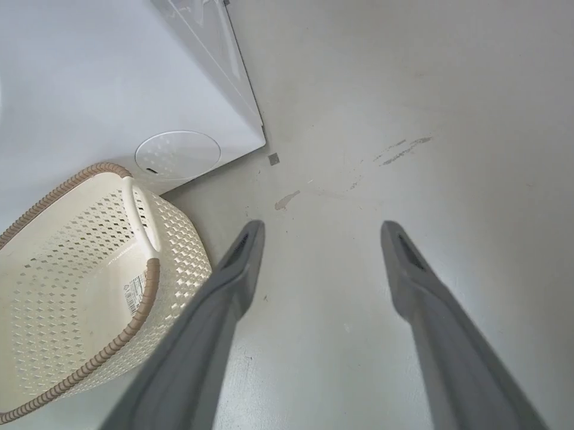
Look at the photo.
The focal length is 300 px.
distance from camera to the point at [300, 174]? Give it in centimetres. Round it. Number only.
46
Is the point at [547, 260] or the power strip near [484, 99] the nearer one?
power strip not visible
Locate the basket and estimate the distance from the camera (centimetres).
[82, 286], 52 cm
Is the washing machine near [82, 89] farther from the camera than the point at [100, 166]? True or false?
false
